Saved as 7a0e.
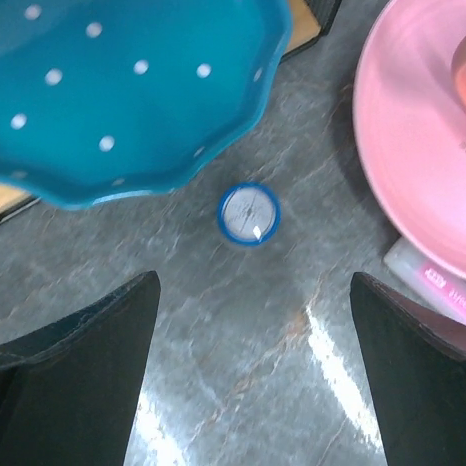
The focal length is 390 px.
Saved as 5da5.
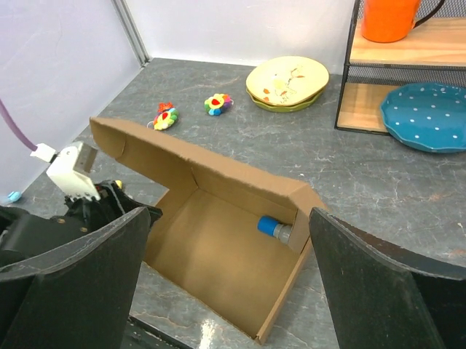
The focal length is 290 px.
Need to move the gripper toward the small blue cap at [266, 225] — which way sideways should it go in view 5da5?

right

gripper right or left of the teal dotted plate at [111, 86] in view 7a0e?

right

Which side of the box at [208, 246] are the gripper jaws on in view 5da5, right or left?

right

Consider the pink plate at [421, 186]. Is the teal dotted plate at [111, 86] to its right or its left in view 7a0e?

left

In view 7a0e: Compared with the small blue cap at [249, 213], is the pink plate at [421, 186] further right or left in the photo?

right

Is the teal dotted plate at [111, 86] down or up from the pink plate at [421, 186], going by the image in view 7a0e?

up

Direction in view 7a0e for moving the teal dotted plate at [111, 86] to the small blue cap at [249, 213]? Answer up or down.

down

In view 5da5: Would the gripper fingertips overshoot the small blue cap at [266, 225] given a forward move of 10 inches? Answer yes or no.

yes

